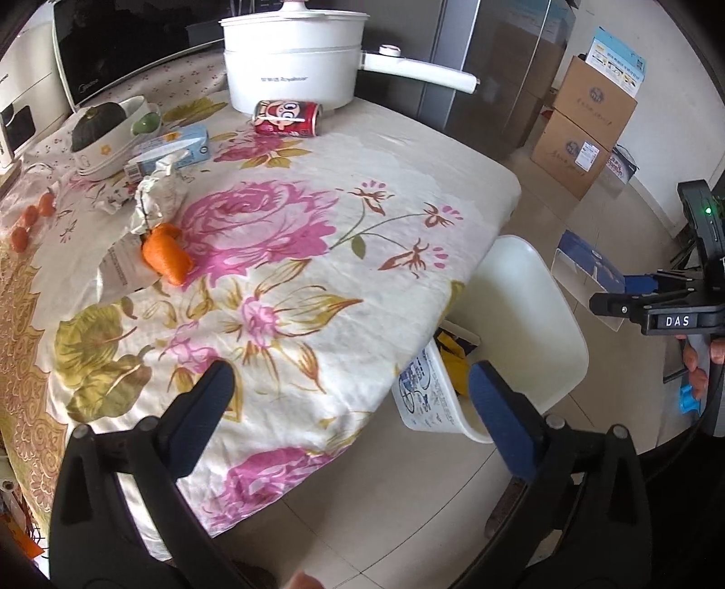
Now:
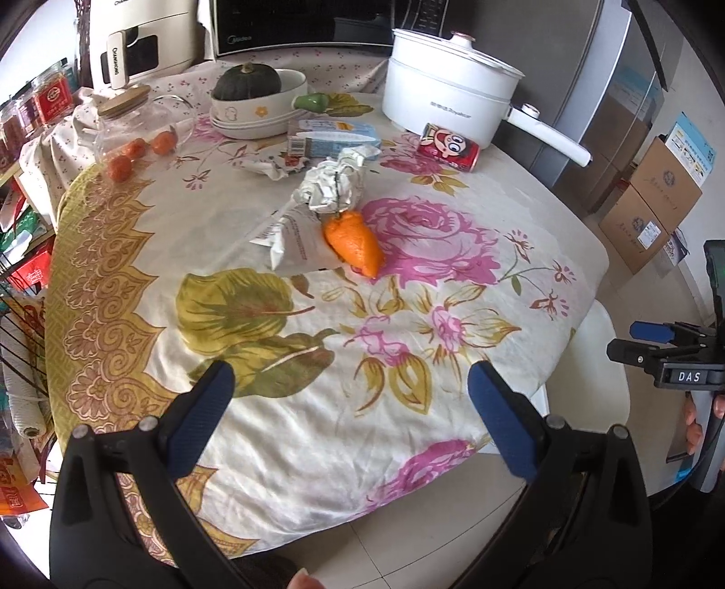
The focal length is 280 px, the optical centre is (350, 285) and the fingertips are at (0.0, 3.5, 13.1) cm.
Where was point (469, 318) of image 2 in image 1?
[283, 303]
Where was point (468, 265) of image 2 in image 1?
[289, 240]
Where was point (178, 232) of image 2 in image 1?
[54, 286]
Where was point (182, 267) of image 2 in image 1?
[57, 316]
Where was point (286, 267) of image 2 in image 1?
[108, 297]
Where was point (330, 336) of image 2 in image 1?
[148, 353]
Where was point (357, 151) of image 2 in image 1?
[163, 162]
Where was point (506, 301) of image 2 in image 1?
[340, 271]
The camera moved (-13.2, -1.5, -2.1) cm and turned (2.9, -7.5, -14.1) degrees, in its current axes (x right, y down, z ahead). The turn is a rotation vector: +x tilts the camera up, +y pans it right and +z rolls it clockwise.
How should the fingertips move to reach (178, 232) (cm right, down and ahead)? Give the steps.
Match in image 1: (54, 286)
Lens distortion: too large to triangulate
Depth by eye ≈ 25.0 cm
Right of the camera ≈ -18.1 cm
Down from the camera ≈ -5.6 cm
Offset = (right, down, depth) - fingertips = (-18.1, -5.6, 25.0) - (0.0, 3.5, 13.1) = (-18.1, -9.1, 11.9) cm
Is that point where the fingertips would close? no
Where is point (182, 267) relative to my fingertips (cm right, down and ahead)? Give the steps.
Match in image 1: (57, 316)
Lens distortion: too large to triangulate
Depth by eye ≈ 22.8 cm
Right of the camera ≈ -15.8 cm
Down from the camera ≈ -1.7 cm
Offset = (right, down, depth) - fingertips = (-15.8, -1.7, 22.8) - (0.0, 3.5, 13.1) = (-15.8, -5.2, 9.7) cm
Is that point where the fingertips would close? no
